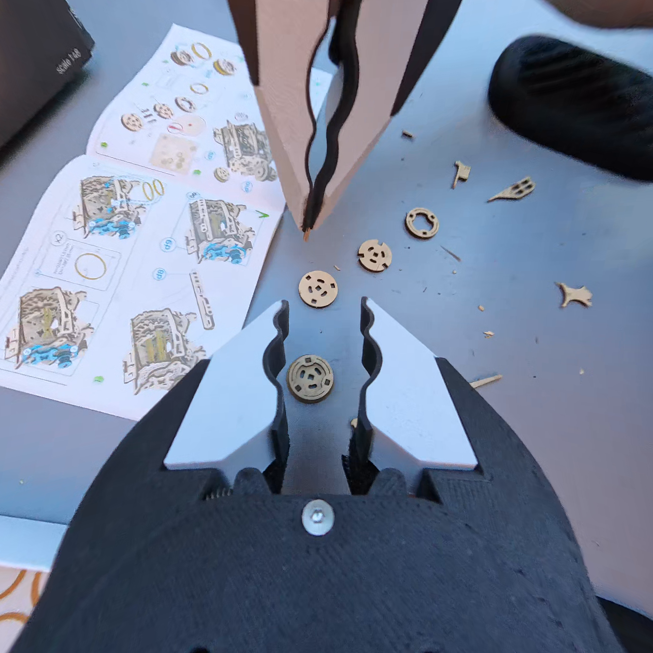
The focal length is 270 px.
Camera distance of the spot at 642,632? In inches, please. 5.3 in
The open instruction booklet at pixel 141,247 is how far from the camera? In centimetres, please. 17.2 cm
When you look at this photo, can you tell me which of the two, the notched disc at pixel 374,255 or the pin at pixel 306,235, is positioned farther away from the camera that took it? The notched disc
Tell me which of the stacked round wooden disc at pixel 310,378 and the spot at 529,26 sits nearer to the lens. The stacked round wooden disc at pixel 310,378
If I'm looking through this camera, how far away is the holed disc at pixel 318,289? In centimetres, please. 18.3 cm
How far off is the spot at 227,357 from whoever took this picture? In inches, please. 3.7 in
